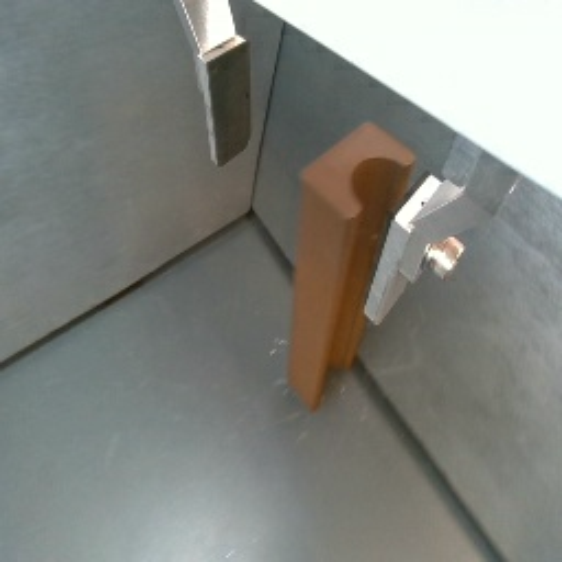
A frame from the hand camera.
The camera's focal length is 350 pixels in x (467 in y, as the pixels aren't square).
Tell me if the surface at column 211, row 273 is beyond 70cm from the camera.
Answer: No
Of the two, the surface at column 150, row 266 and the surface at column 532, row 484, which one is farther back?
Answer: surface at column 150, row 266
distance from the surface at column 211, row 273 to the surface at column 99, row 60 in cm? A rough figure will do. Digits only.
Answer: 16
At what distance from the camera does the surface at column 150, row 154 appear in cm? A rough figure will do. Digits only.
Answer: 30
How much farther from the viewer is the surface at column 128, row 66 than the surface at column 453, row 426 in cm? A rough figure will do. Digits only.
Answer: 6
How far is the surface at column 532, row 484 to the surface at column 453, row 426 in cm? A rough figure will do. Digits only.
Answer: 4
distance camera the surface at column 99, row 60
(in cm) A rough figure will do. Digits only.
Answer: 27
